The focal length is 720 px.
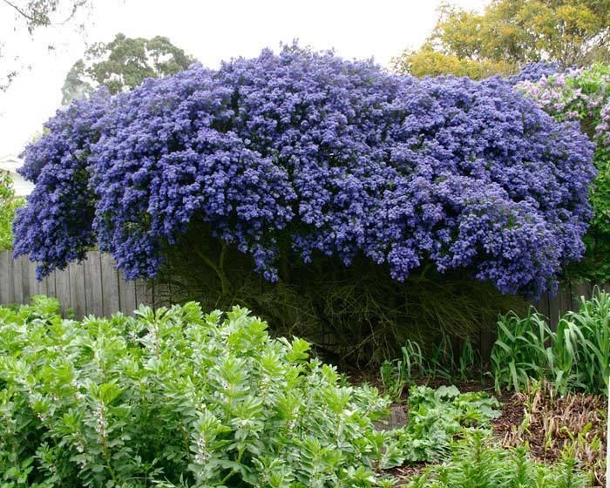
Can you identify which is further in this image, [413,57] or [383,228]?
[413,57]

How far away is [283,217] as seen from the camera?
569 cm

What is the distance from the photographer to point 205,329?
2.91 meters

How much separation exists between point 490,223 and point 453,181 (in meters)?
0.44

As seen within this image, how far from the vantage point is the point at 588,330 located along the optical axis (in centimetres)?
505

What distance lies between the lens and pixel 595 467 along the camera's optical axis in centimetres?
353

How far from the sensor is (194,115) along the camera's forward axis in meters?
5.82

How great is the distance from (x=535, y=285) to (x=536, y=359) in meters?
0.91

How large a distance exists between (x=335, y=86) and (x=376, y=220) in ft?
4.09

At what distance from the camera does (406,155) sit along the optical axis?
586cm

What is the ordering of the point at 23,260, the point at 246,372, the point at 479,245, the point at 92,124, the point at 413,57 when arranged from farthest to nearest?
the point at 413,57 > the point at 23,260 > the point at 92,124 > the point at 479,245 > the point at 246,372

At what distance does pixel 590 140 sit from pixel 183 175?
4504 mm

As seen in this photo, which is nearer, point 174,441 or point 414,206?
point 174,441

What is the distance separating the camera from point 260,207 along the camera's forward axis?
5.58m

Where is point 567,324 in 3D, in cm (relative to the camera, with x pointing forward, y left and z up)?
(505, -185, -57)

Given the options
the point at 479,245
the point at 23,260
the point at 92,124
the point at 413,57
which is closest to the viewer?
the point at 479,245

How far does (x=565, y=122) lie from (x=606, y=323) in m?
2.76

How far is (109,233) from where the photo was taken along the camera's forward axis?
623cm

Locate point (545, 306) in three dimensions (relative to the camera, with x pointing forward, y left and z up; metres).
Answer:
(7.59, -2.54, -0.66)

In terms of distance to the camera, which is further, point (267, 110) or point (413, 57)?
point (413, 57)

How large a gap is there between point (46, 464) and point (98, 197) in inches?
180

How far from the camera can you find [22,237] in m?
7.05

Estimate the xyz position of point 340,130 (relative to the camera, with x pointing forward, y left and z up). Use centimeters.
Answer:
(595, -29, 94)
